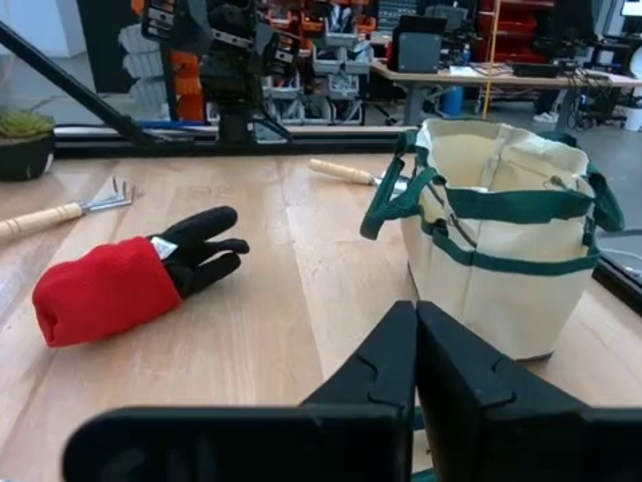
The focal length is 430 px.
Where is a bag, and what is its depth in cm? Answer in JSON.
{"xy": [504, 202], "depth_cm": 25.6}
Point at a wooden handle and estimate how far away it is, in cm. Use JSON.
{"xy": [11, 228], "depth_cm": 43.5}
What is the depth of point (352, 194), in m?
0.61
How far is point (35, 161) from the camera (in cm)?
57.2
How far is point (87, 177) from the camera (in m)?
0.60
